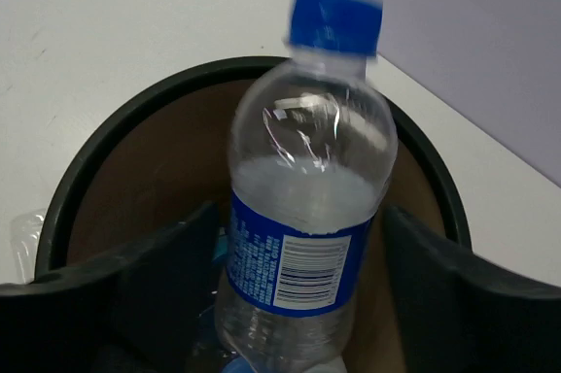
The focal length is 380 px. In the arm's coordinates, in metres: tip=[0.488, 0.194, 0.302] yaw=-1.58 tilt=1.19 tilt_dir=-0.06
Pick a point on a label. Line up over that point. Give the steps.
Label: at (290, 272)
Where the gripper would land: (298, 211)
Offset right in the image ≈ -0.003 m
Offset up in the image ≈ -0.023 m
Image right, in the arm's axes = (cos(yaw), sin(yaw)) = (cos(-1.58), sin(-1.58)) = (-0.009, -1.000)
Image up, in the arm's axes = (-sin(yaw), cos(yaw)) = (1.000, -0.009)
Move = offset right × image right + offset up × image up = -0.003 × (-0.009, -1.000) + (-0.023) × (1.000, -0.009) = (-0.023, 0.003) m
Goal = tip + move = (0.488, 0.194) + (-0.023, 0.003) = (0.465, 0.197) m
Distance to move = √((-0.023)² + 0.003²) = 0.023 m
Lined up before the move (within 0.02 m)? 0.023 ≥ 0.02, so no
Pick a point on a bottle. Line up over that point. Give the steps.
Bottle: at (281, 295)
Where the gripper would land: (298, 211)
Offset right in the image ≈ -0.006 m
Offset up in the image ≈ -0.031 m
Image right, in the arm's axes = (cos(yaw), sin(yaw)) = (cos(-1.58), sin(-1.58)) = (-0.009, -1.000)
Image up, in the arm's axes = (-sin(yaw), cos(yaw)) = (1.000, -0.009)
Move = offset right × image right + offset up × image up = -0.006 × (-0.009, -1.000) + (-0.031) × (1.000, -0.009) = (-0.031, 0.006) m
Goal = tip + move = (0.488, 0.194) + (-0.031, 0.006) = (0.457, 0.200) m
Distance to move = √((-0.031)² + 0.006²) = 0.032 m
Lined up before the move (within 0.02 m)? 0.032 ≥ 0.02, so no
